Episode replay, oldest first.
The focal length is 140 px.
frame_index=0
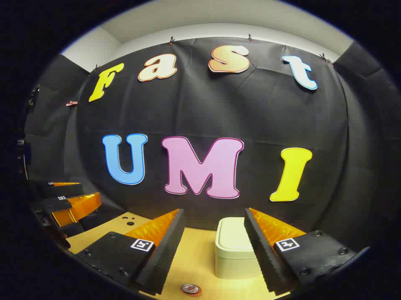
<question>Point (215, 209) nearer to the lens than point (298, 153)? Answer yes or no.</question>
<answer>No</answer>
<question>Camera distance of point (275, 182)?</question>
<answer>Approximately 0.502 metres</answer>
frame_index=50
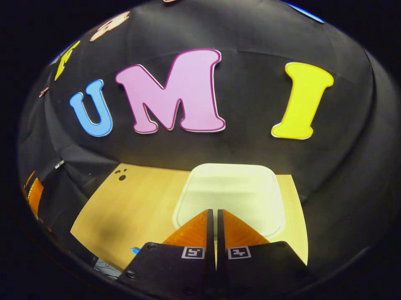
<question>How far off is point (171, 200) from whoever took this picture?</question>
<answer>Approximately 0.551 metres</answer>
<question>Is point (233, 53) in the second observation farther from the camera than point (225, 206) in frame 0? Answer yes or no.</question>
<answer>No</answer>
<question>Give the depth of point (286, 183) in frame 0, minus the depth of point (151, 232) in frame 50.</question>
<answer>0.082 metres</answer>
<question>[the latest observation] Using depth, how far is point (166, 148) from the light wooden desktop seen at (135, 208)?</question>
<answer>Approximately 0.355 metres</answer>
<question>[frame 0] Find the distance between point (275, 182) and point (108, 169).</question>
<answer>Approximately 0.871 metres</answer>
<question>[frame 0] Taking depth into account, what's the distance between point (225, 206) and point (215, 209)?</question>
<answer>Approximately 0.057 metres</answer>
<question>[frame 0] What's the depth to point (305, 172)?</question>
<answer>Approximately 0.464 metres</answer>
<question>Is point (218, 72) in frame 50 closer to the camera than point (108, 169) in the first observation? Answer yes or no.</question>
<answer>Yes</answer>
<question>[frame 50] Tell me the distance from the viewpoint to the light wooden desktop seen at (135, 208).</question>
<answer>Approximately 0.520 metres</answer>
